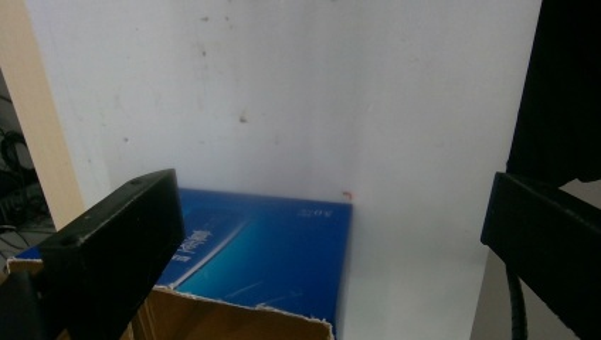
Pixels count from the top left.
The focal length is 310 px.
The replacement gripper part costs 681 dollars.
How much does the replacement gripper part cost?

681 dollars

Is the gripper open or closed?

The gripper is open, with its two black fingers set wide apart.

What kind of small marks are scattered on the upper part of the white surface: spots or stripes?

Spots

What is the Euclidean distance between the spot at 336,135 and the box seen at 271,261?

5.5 inches

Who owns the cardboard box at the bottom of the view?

Can't tell from the photo.

